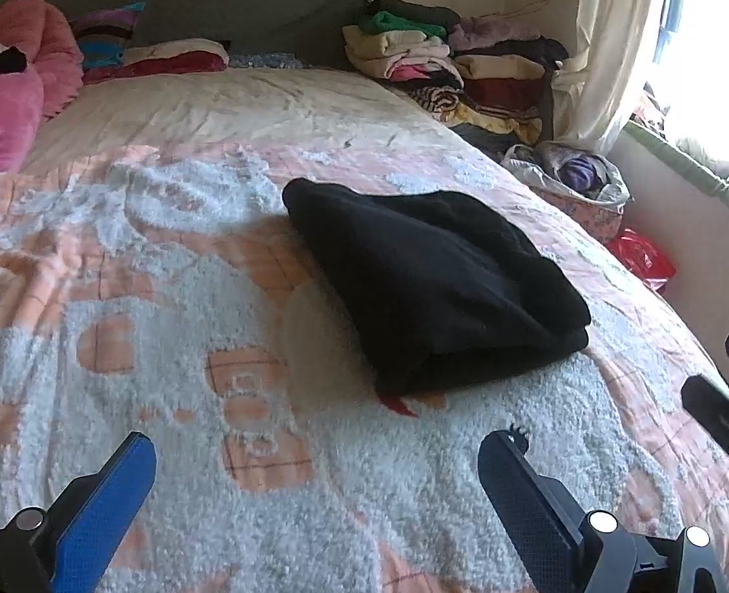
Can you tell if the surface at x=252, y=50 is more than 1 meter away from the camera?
Yes
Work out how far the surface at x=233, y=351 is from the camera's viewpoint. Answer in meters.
Roughly 0.253 meters
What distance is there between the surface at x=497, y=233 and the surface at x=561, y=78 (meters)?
Roughly 1.762 meters
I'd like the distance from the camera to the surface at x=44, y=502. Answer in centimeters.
Roughly 13.4 centimeters
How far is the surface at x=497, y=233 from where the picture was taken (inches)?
Roughly 14.0 inches
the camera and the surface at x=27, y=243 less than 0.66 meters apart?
Yes
